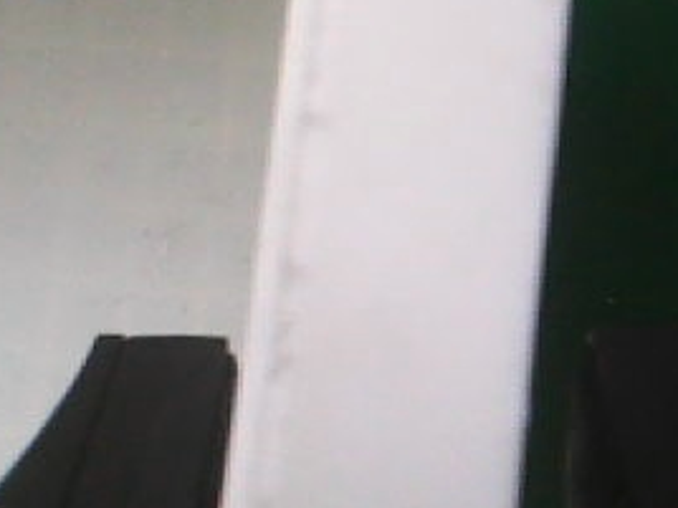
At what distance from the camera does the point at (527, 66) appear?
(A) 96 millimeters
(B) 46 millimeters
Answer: A
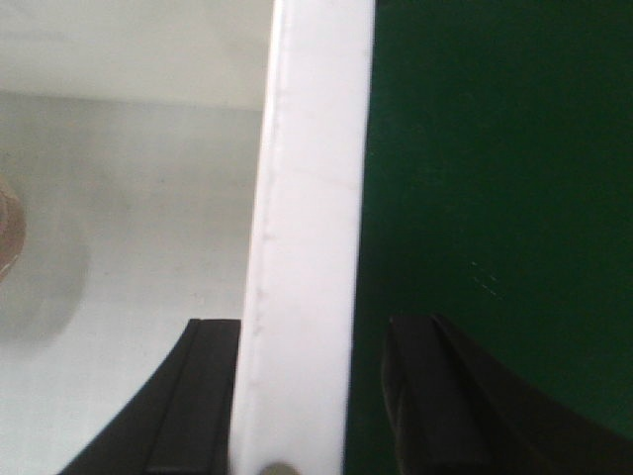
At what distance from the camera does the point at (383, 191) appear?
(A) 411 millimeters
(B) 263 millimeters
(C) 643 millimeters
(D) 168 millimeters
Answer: A
